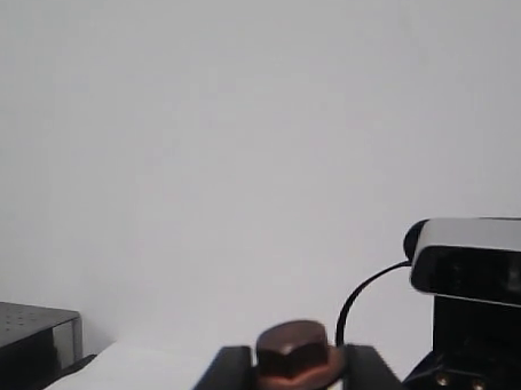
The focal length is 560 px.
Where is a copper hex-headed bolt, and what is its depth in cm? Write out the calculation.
Location: (299, 363)
Edge pixels: (258, 365), (338, 349)
Size in the image = √((338 - 258)² + (365 - 349)²) = 82 px
True size ≈ 1.6 cm
Depth = focal length · true size / size in the image = 560 · 1.6 / 82 = 10.9 cm
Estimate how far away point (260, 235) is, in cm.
78.9
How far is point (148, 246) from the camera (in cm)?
84.3
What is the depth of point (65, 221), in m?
0.876
